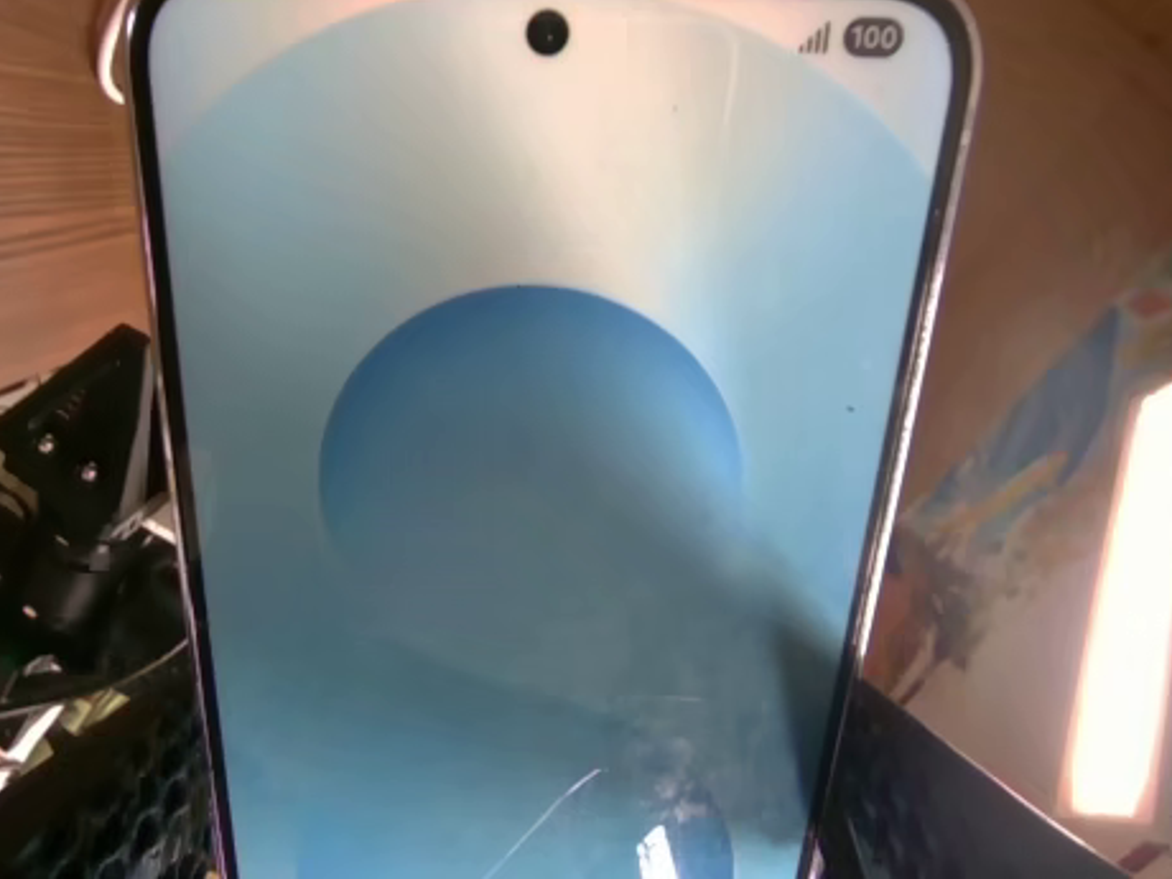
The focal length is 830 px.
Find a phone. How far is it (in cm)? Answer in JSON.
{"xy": [549, 194], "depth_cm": 7.1}
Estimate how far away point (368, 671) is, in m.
0.087
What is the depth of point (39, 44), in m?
0.451
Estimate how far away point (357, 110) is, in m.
0.069
